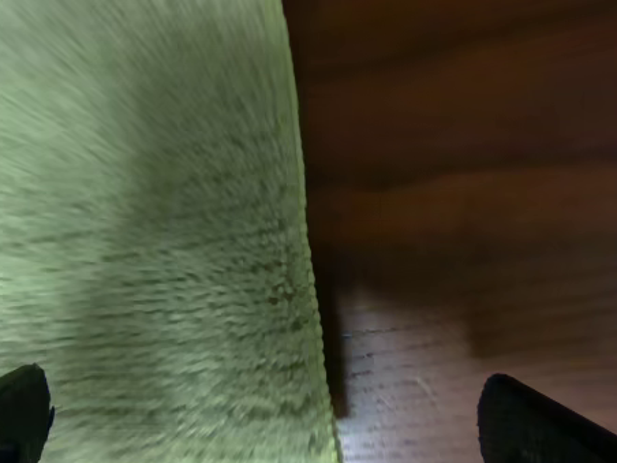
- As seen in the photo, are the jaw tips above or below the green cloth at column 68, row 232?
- below
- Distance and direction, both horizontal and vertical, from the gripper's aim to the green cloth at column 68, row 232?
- left 5.0 centimetres; up 2.6 centimetres
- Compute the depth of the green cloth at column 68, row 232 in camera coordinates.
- 11.5 centimetres
